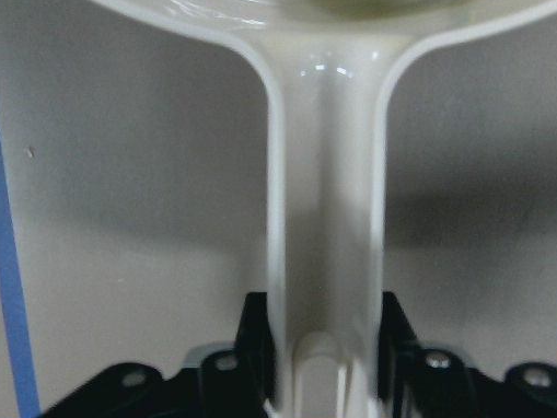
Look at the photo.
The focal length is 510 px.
(1) how far away is the spot at [140, 288] from the spot at [275, 305]
[meters] Number only.
Solution: 0.089
(2) Of the spot at [422, 15] and the spot at [210, 414], which has the smaller depth?
Solution: spot at [210, 414]
(3) Where along the depth axis is the spot at [467, 154], counting from the camera in meters? Number only.
Solution: 0.196
(4) how far away is the spot at [467, 154] from the spot at [0, 392]
[meters] Number only.
Solution: 0.220
(5) 0.5 m — is the spot at [140, 288] closer than that to the camera? (Y/N)
Solution: Y
